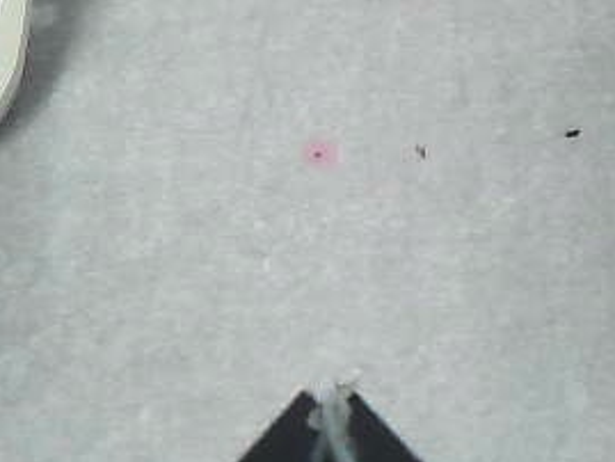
Report the depth value at the spot at (309, 376). Answer in a sentence.
Along the camera's viewing axis, the spot at (309, 376) is 34.4 centimetres out.
How far into the scene is the spot at (88, 12), counting from the camera? Answer in a sentence.
The camera is separated from the spot at (88, 12) by 40.0 centimetres.
What's the distance to the spot at (376, 165) from the camera position? Answer in a sentence.
The picture puts the spot at (376, 165) at a depth of 36.1 centimetres.
how far between the spot at (309, 376) and the spot at (376, 165)
Answer in a sentence.
The estimated distance from the spot at (376, 165) to the spot at (309, 376) is 7.7 centimetres.
Kindly provide the distance between the spot at (142, 451) and the spot at (35, 261). Answer in a sentence.
Between the spot at (142, 451) and the spot at (35, 261), the distance is 8.0 centimetres.
Estimate depth: the spot at (142, 451). Answer in a sentence.
The spot at (142, 451) lies at roughly 34.6 centimetres from the camera.
